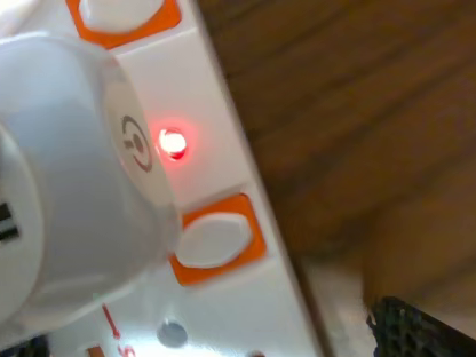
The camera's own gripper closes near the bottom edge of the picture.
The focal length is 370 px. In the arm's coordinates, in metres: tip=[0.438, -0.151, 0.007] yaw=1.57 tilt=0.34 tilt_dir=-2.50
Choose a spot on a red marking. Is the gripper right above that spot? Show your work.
Red marking: at (109, 319)
Spot straight below the gripper: (198, 340)
Gap right in the picture: about -0.020 m
Gap up in the picture: about 0.008 m
Picture right, in the arm's axes = (cos(yaw), sin(yaw)) = (cos(1.57), sin(1.57)) = (0.001, 1.000)
Picture up, in the arm's axes = (-sin(yaw), cos(yaw)) = (-1.000, 0.001)
Move = gap right * picture right + gap up * picture up = -0.020 * (0.001, 1.000) + 0.008 * (-1.000, 0.001) = (-0.008, -0.020) m
New position = tip + move = (0.438, -0.151) + (-0.008, -0.020) = (0.430, -0.171) m
Length of the move = sqrt((-0.008)^2 + (-0.020)^2) = 0.022 m
Lined up (within 0.02 m)? 0.022 >= 0.02, so no
